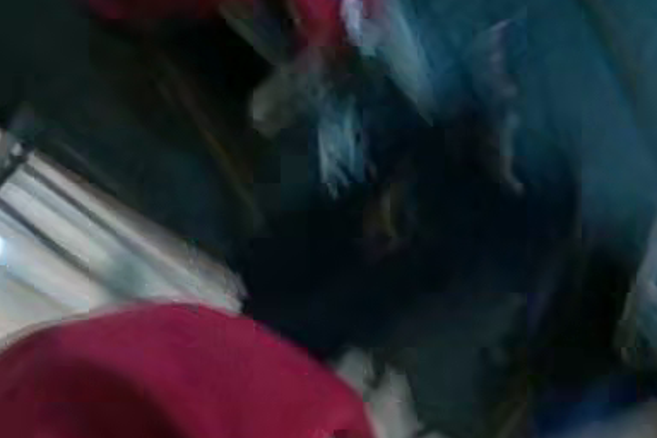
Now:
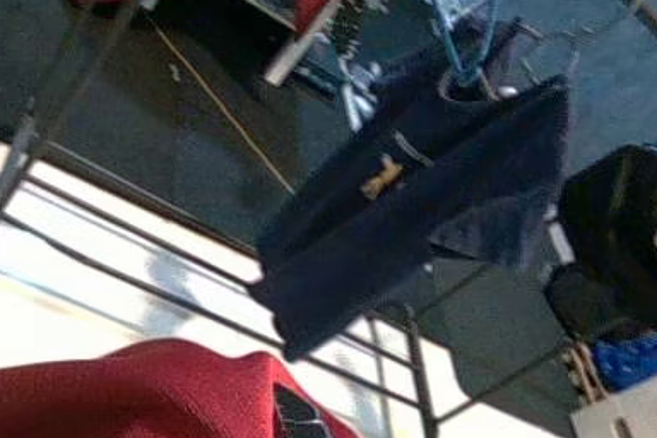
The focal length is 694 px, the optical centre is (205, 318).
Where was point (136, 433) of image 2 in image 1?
on the gripper
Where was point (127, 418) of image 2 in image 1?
on the gripper
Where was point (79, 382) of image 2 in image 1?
on the gripper
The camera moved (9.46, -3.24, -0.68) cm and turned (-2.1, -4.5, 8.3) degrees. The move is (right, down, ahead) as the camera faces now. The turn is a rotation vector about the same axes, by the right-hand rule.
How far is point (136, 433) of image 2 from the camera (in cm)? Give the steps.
Match in image 1: it moves with the camera, so can't triangulate
Depth by eye: about 8.3 cm
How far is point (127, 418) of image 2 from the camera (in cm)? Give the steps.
Match in image 1: it moves with the camera, so can't triangulate
Depth by eye: about 8.6 cm
